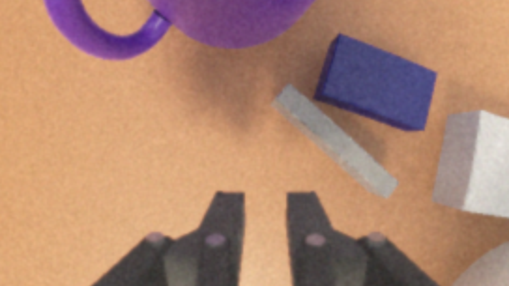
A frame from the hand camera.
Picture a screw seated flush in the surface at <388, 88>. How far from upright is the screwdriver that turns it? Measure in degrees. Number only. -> 0
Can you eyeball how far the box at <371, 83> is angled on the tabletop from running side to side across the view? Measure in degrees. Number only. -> 18
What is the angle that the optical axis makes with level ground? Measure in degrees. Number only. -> 88
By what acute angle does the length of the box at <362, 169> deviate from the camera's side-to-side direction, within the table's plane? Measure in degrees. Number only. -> 41
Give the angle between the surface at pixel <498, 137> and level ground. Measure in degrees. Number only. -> 0
